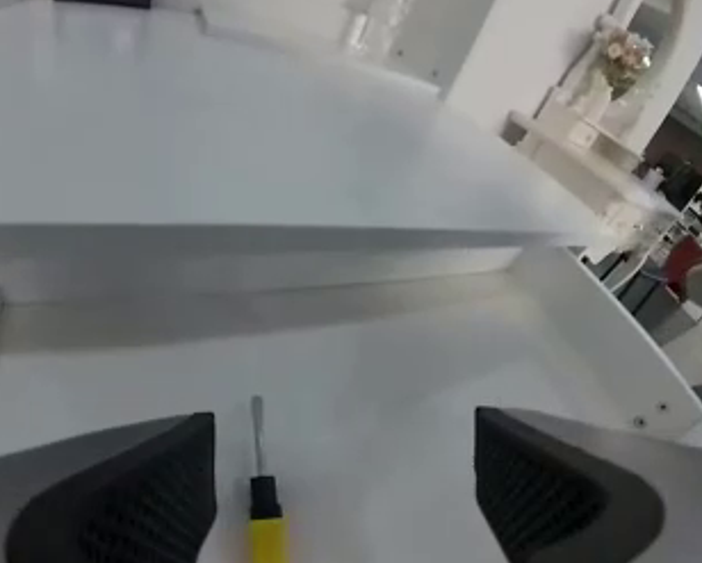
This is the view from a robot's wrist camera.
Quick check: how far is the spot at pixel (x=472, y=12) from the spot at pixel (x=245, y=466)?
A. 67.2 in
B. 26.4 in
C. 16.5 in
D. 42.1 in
B
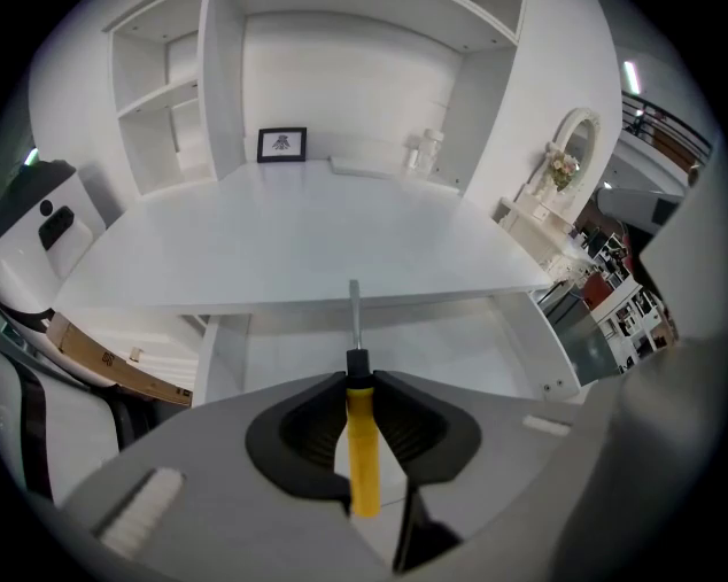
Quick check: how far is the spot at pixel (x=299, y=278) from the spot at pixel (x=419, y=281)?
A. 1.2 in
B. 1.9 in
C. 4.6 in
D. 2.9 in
C
